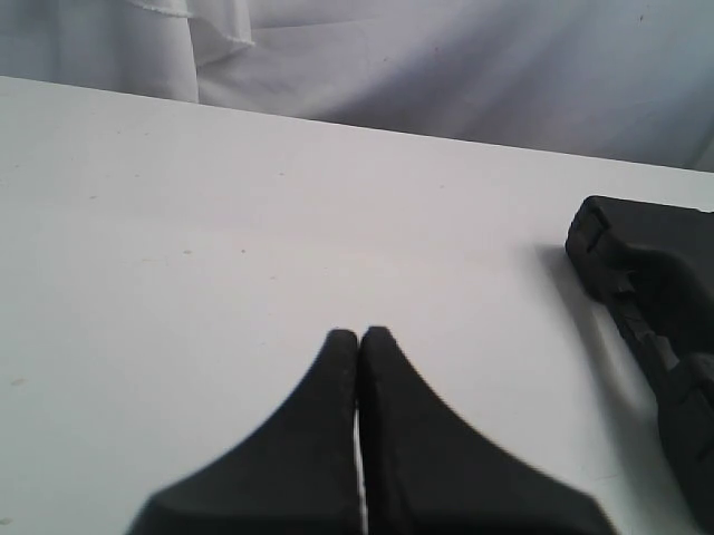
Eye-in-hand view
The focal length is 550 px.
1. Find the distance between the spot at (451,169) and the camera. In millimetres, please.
~597 millimeters.
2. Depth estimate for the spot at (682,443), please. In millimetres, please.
~297 millimeters.
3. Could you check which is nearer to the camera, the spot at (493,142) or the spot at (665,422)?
The spot at (665,422).
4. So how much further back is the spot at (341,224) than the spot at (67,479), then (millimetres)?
~214 millimeters.
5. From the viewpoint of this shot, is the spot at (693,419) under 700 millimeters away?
Yes.
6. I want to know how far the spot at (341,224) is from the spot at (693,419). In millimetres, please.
~290 millimeters.
